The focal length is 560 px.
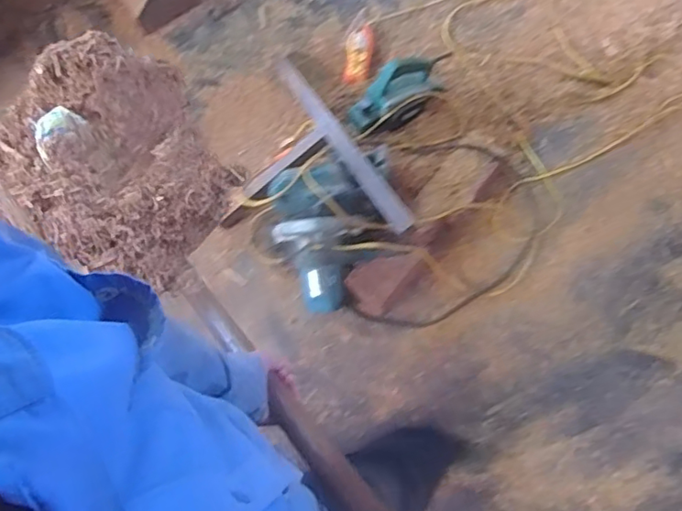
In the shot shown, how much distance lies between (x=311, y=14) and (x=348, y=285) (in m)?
0.908

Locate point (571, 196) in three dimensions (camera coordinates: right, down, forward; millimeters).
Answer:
(556, -143, 1359)

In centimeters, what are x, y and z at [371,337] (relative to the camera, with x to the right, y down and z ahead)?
(7.1, 18.9, 129.5)

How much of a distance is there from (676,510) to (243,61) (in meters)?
1.516

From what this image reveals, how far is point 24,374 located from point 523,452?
1.149 metres

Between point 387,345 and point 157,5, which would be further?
point 157,5

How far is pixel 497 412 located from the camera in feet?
3.883

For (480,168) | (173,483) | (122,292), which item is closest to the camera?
(173,483)

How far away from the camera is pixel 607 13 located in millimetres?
1532

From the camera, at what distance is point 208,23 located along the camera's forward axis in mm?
1747

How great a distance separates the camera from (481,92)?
148.1 centimetres

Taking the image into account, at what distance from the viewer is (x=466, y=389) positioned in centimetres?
121.0

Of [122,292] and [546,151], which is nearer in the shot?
[122,292]

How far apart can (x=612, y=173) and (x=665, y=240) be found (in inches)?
7.90

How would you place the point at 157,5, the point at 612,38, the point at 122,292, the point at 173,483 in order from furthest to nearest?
the point at 157,5 > the point at 612,38 > the point at 122,292 > the point at 173,483

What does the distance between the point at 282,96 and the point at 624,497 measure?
125.5cm

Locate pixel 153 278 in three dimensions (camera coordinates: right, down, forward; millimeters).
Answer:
(-254, 32, 764)

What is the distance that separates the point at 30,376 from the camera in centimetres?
16.4

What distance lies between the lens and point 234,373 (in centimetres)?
57.2

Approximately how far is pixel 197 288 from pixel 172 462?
1.776 feet

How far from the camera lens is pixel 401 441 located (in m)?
0.947

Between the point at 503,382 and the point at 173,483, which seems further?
the point at 503,382

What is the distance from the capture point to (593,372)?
118.1 centimetres
